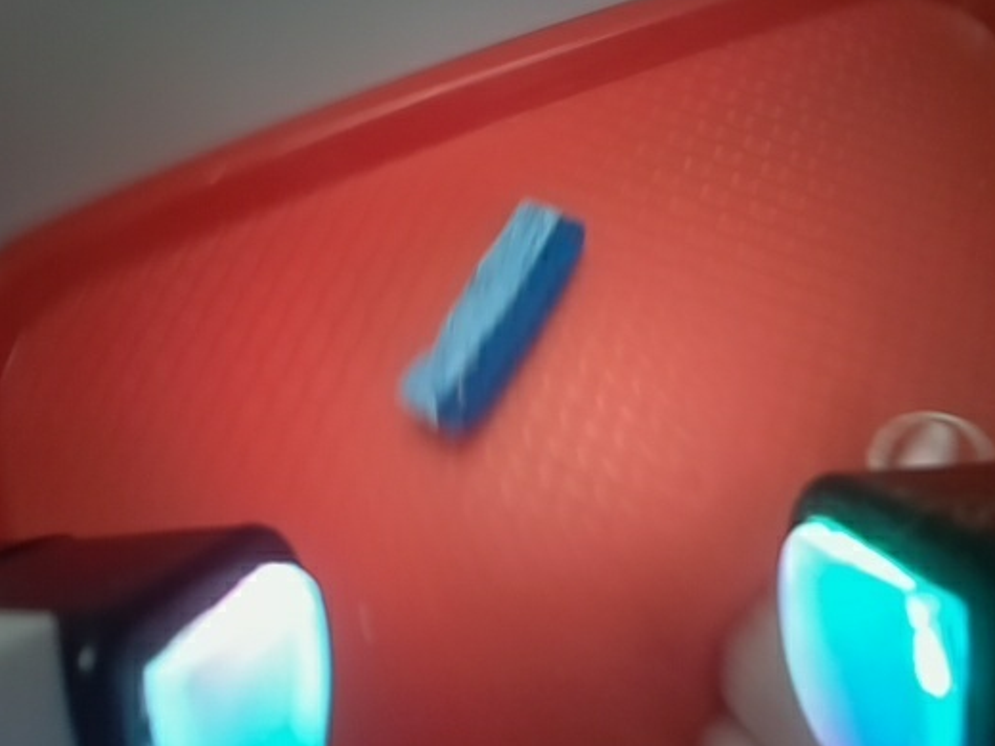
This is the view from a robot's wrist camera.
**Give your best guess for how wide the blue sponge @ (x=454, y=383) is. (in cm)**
roughly 2.5 cm

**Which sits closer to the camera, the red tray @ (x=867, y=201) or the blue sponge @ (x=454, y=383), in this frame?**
the blue sponge

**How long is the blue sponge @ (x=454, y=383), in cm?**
roughly 7.3 cm

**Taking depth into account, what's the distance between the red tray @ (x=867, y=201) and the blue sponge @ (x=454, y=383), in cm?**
roughly 15.1 cm

